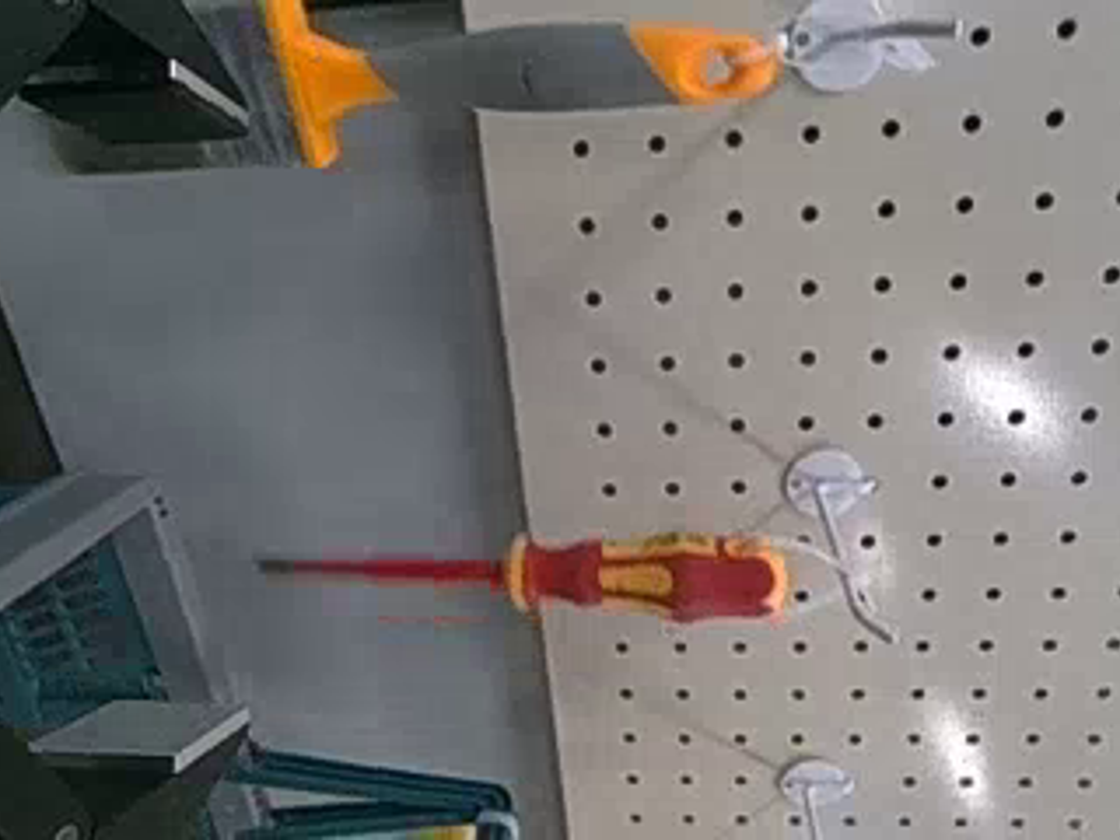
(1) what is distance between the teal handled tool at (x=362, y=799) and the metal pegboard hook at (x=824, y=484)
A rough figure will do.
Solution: 0.24 meters.
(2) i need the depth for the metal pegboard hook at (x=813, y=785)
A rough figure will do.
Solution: 0.39 meters.
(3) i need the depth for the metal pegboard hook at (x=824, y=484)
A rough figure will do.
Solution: 0.33 meters.
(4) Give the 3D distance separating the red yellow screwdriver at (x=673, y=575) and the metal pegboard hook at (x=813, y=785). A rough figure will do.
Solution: 0.21 meters.
